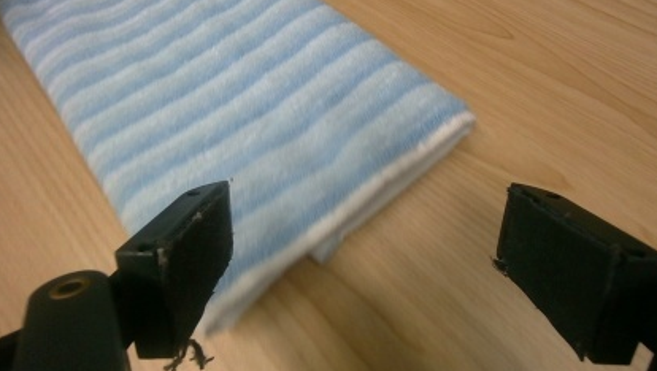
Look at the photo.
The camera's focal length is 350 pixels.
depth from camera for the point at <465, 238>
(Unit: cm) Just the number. 14.1
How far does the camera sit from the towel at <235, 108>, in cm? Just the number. 17.2
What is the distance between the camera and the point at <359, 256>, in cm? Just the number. 14.1
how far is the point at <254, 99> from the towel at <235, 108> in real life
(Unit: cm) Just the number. 1.1
